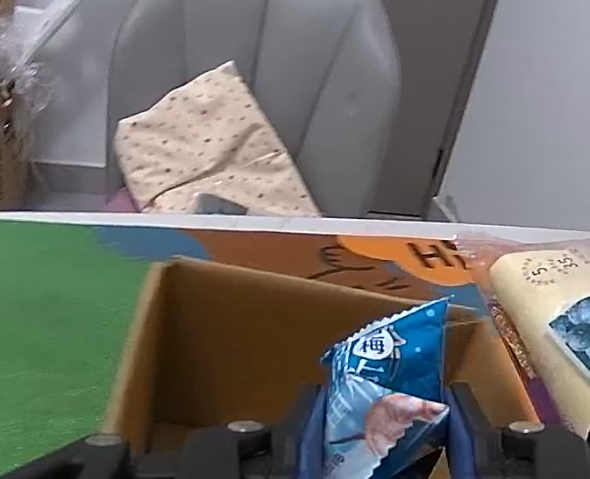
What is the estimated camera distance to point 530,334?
193mm

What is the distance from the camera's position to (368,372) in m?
0.149

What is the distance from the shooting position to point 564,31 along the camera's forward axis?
1.644 meters

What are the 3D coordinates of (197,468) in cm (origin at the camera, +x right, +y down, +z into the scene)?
(-1.5, 3.3, 9.0)

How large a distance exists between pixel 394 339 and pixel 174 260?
0.159 m

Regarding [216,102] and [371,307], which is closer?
[371,307]

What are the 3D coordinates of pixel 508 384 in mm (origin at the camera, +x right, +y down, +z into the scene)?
(89, 62, 260)

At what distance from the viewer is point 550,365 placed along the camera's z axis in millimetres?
183

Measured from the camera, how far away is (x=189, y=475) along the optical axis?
0.088 m

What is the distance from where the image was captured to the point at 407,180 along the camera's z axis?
2310 mm

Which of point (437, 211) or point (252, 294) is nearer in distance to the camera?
point (252, 294)

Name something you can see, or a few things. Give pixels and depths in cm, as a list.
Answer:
- open cardboard box (210,322): 30.3 cm
- grey chair (263,68): 110.4 cm
- small blue snack packet (384,403): 13.9 cm

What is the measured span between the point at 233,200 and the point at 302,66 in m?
0.260

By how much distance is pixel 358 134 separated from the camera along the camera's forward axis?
3.494 feet

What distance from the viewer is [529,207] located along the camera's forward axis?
5.793 ft

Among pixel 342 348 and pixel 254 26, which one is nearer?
pixel 342 348

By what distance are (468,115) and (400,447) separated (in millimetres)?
2156

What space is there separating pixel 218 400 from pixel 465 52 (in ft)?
6.564
